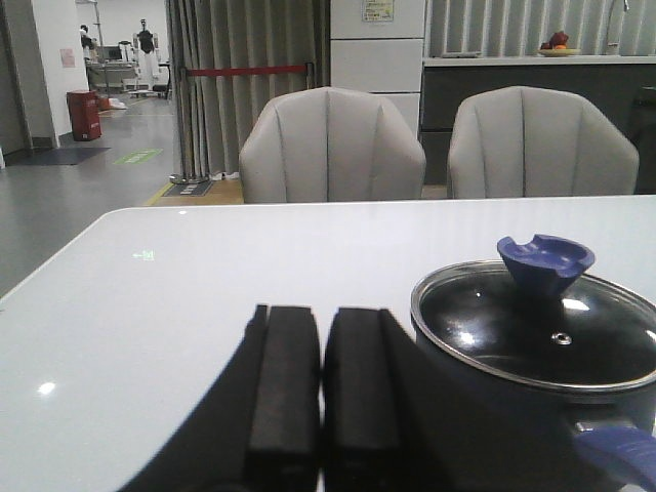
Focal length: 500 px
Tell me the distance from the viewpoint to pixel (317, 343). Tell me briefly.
4.1 in, roughly.
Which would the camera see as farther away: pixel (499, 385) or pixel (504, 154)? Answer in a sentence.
Pixel (504, 154) is the farther one.
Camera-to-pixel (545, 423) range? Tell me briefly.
11.3 in from the camera.
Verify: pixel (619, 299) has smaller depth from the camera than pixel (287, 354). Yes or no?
no
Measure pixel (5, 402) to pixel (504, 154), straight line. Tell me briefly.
~49.3 in
